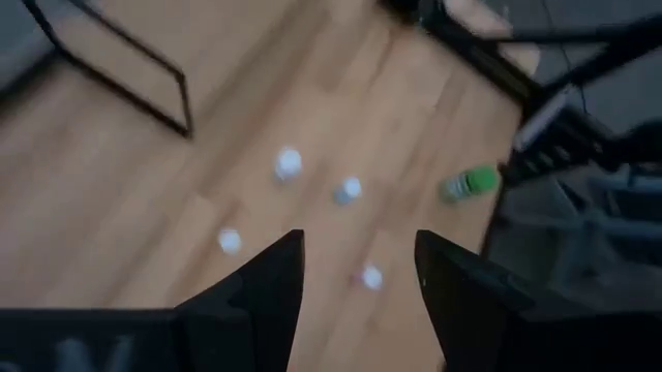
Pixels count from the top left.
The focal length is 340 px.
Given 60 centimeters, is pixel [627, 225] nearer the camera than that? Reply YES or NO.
NO
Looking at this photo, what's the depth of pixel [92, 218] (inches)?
16.8 inches
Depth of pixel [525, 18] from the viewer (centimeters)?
224.5 centimeters
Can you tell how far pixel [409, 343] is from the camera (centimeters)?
53.1 centimeters
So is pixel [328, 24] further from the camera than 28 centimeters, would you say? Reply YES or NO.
YES
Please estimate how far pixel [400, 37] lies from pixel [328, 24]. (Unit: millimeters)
156 millimeters
